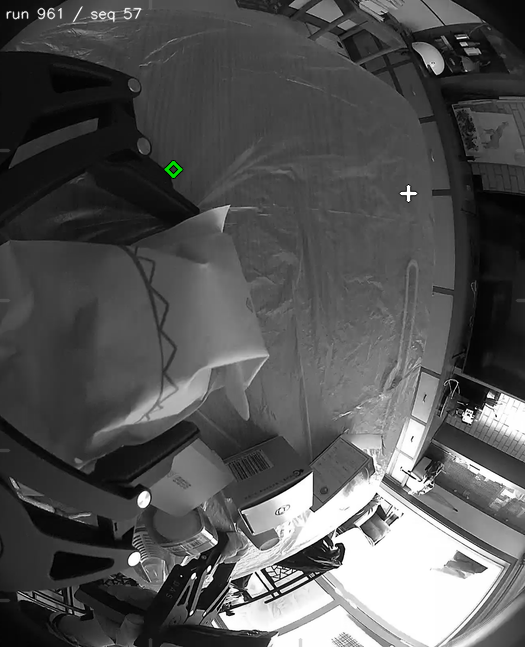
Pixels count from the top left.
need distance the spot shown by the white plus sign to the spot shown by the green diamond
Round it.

roughly 8 inches

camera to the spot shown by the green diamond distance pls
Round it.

roughly 4 inches

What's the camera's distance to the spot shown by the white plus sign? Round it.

roughly 7 inches

